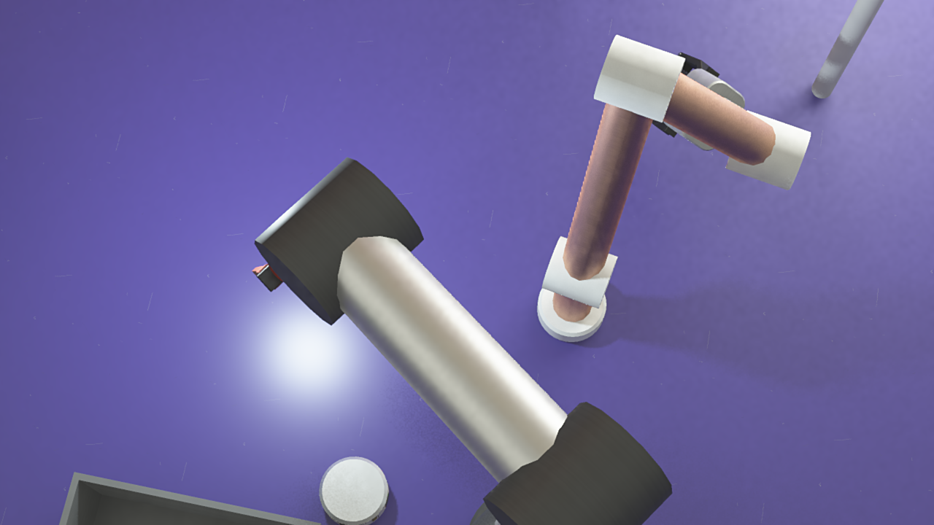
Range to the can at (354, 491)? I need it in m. It's roughly 1.85 meters from the lens.
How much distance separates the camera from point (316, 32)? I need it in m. Maybe 2.08 meters.
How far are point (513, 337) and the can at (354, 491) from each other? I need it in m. Best guess: 0.29 meters.
